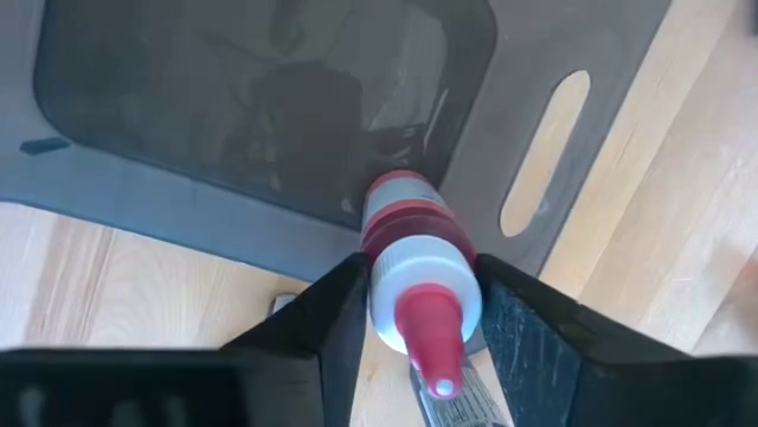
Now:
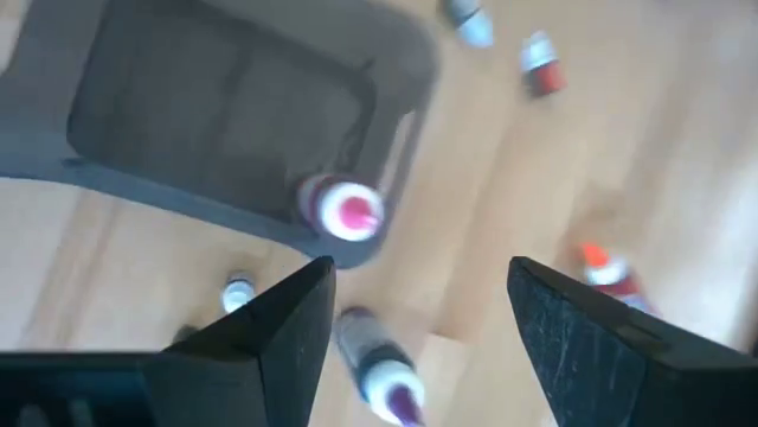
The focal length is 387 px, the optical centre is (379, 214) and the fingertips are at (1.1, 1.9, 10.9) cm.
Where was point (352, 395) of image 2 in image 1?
out of view
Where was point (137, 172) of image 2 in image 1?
[136, 152]
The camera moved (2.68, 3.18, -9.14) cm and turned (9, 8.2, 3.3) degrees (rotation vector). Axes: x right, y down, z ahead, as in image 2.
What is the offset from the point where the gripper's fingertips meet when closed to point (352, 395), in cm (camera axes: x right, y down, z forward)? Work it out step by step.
In image 1: out of view, so can't triangulate
Estimated depth: about 28.8 cm
Right of the camera = (x - centre x) * depth / focal length = (352 - 379) * 28.8 / 387 = -2.0 cm
Down from the camera = (y - centre y) * depth / focal length = (395 - 214) * 28.8 / 387 = 13.5 cm
Offset = (right, down, depth) - fingertips = (-2.0, 13.5, 28.8) - (1.1, 1.9, 10.9) = (-3.1, 11.6, 17.9) cm
Between the fingers? no
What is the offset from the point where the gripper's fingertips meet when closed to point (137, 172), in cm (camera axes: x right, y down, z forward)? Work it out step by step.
In image 1: (136, 152)
Lens distortion: small
Corrected for the turn = (136, 152) rotated by (-9, -8.2, -3.3) degrees = (52, 227)
Parallax in x = 52 - 137 = -85 px
Pixels from centre = 52 - 379 = -327 px
Depth = (focal length * move right - pixels from centre * move ahead) / parallax = (387 * 2.68 - (-327) * (-9.14)) / (-85) = (1037.16 - 2988.78) / (-85) = -1951.62 / (-85) = 23.0 cm
Right of the camera: about -14.6 cm
Down from the camera: about -2.5 cm
Offset = (right, down, depth) - fingertips = (-14.6, -2.5, 23.0) - (1.1, 1.9, 10.9) = (-15.7, -4.4, 12.1) cm
Between the fingers? no
